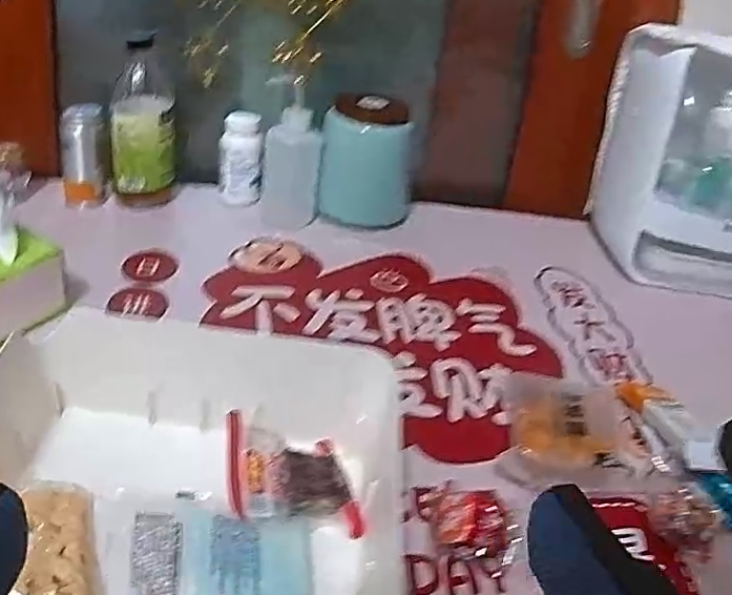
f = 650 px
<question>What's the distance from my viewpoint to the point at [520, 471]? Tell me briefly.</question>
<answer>394 millimetres from the camera.</answer>
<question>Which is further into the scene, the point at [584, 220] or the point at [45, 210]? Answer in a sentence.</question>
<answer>The point at [584, 220] sits farther back.</answer>
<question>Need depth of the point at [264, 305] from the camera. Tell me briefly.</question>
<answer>About 550 millimetres from the camera.</answer>
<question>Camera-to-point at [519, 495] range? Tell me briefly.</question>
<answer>413 millimetres.</answer>
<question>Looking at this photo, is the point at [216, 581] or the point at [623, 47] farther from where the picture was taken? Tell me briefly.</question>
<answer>the point at [623, 47]</answer>
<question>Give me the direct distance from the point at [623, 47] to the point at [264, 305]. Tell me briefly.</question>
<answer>Roughly 533 millimetres.</answer>
